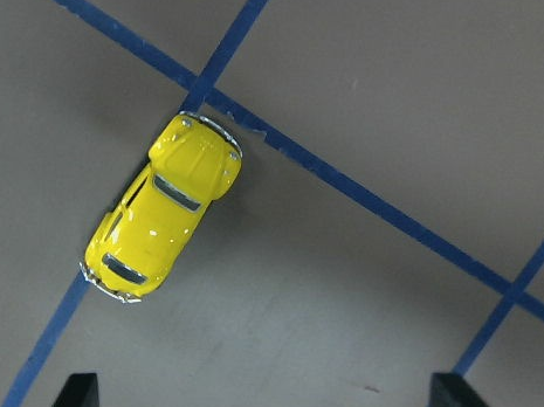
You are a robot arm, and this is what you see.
What lateral and vertical jog brings the TCP onto the line toward the yellow beetle car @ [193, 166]?
[A] 2.5 centimeters left, then 5.8 centimeters down [B] 2.5 centimeters left, then 5.8 centimeters up [C] 2.5 centimeters right, then 5.8 centimeters up [D] 2.5 centimeters right, then 5.8 centimeters down
Answer: B
What is the distance between the camera and the yellow beetle car?
[A] 40.3 centimeters [B] 27.3 centimeters
Answer: B
